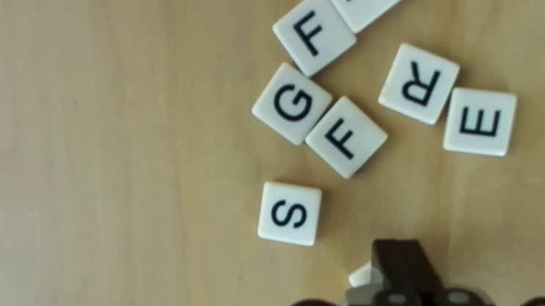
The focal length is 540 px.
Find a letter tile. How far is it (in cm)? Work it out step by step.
Location: (346, 136)
Edges: (323, 117), (368, 158)
Span in the image = √((368 - 323)² + (158 - 117)²) = 61 px
Real span ≈ 1.9 cm
Depth = focal length × real span / span in the image = 540 × 1.9 / 61 = 16.8 cm
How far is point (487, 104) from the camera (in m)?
0.160
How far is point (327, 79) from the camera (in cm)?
16.7
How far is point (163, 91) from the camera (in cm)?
17.2
